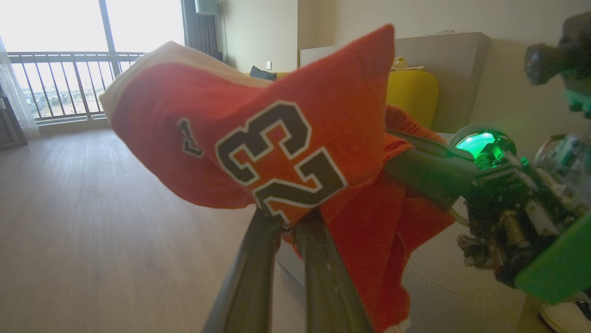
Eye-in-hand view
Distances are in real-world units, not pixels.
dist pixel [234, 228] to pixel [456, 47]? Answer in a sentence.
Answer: I get 145.8 cm.
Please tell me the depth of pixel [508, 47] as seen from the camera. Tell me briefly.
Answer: Maybe 117.5 cm.
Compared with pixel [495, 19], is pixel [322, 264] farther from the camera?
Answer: No
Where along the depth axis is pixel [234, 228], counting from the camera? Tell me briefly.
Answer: 98.4 cm from the camera.
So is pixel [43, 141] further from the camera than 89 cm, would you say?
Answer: Yes
